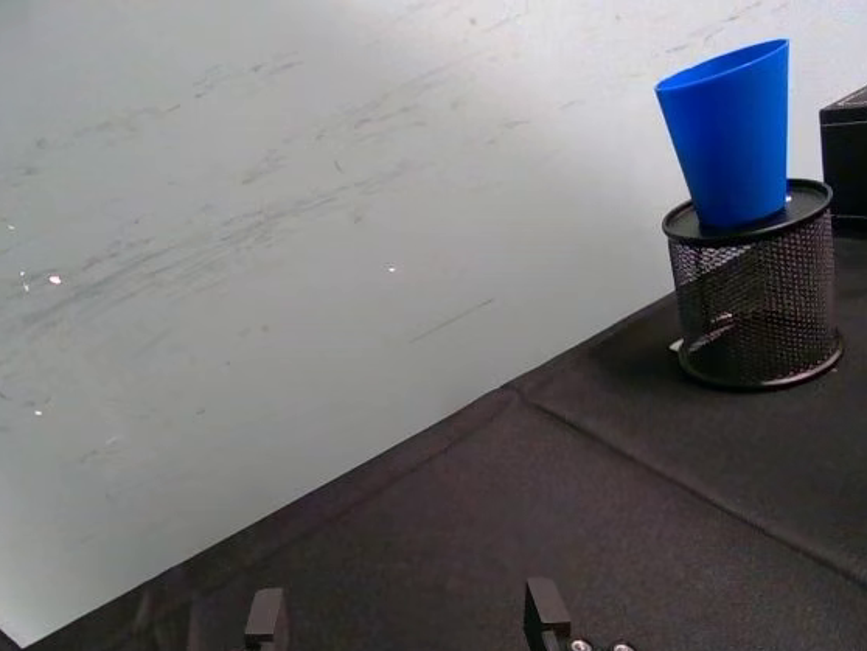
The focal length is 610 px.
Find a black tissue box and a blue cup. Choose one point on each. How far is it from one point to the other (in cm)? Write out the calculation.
Black tissue box: at (850, 117), depth: about 45.1 cm
Blue cup: at (723, 104), depth: about 30.3 cm
Offset across the image: about 18.6 cm
Depth offset = 45.1 - 30.3 = 14.8 cm
Distance = sqrt(offset across the image^2 + depth offset^2) = sqrt(18.6^2 + 14.8^2) = 23.8 cm
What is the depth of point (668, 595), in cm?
26.3
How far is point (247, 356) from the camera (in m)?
0.68
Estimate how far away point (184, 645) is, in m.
0.35
